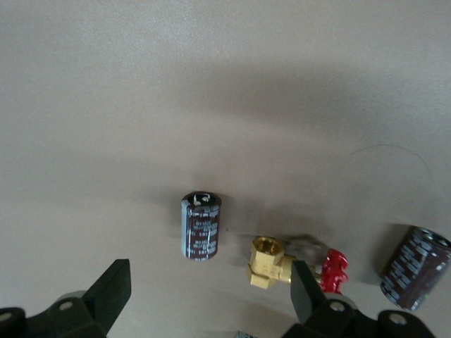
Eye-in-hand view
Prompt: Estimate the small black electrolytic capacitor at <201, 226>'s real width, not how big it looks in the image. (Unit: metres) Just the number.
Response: 0.028

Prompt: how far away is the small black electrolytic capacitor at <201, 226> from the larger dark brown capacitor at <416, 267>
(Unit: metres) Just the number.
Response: 0.169

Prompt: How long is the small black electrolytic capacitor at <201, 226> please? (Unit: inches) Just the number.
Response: 2.1

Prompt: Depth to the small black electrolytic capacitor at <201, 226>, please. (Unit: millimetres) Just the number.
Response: 200

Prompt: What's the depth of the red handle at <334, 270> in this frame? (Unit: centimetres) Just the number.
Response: 19.8

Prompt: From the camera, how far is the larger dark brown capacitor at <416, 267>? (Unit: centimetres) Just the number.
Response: 21.0

